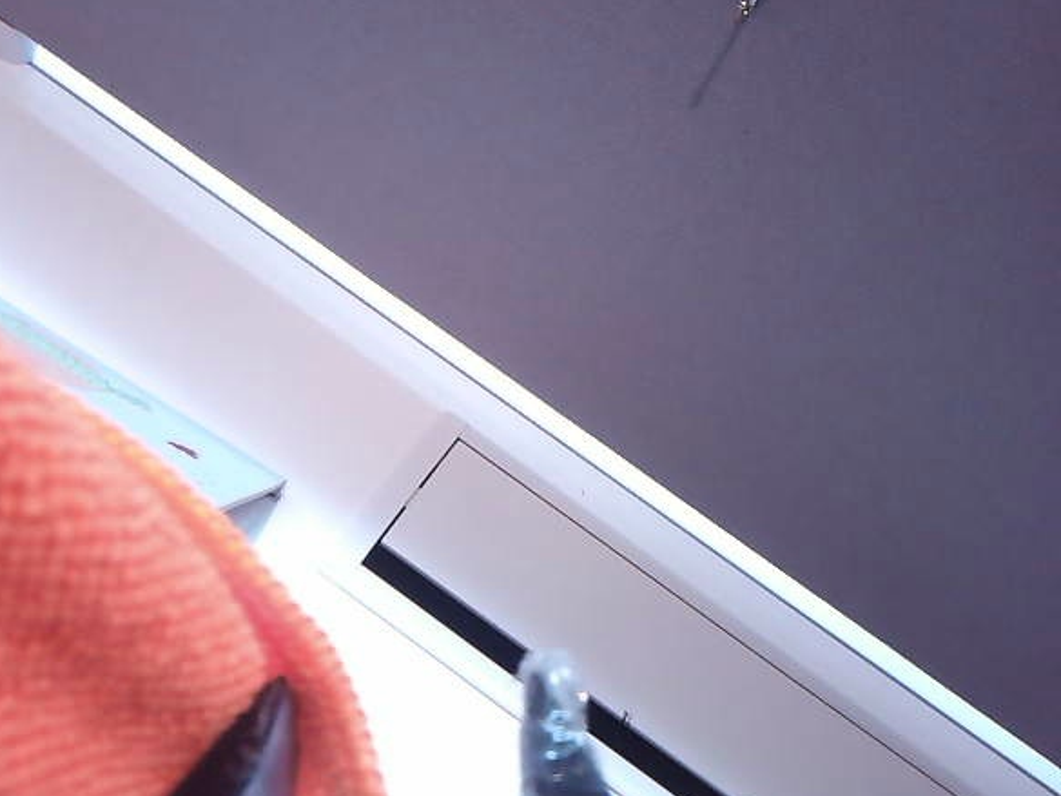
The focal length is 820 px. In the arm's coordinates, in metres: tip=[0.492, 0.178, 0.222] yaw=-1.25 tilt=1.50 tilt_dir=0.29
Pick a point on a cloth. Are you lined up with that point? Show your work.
Cloth: pixel (66, 592)
Spot straight below the gripper: below the picture
Gap right in the picture ≈ -0.037 m
Gap up in the picture ≈ -0.011 m, after correcting for the viewing angle (in raw pixels, the point is above the landing spot)
Picture right, in the arm's axes = (cos(yaw), sin(yaw)) = (cos(-1.25), sin(-1.25)) = (0.315, -0.949)
Picture up, in the arm's axes = (-sin(yaw), cos(yaw)) = (0.949, 0.315)
Move = gap right × picture right + gap up × picture up = -0.037 × (0.315, -0.949) + (-0.011) × (0.949, 0.315) = (-0.022, 0.032) m
Target = tip + move = (0.492, 0.178) + (-0.022, 0.032) = (0.470, 0.210) m
Distance to move = √((-0.022)² + 0.032²) = 0.039 m
Lined up (within 0.02 m)? 0.039 ≥ 0.02, so no
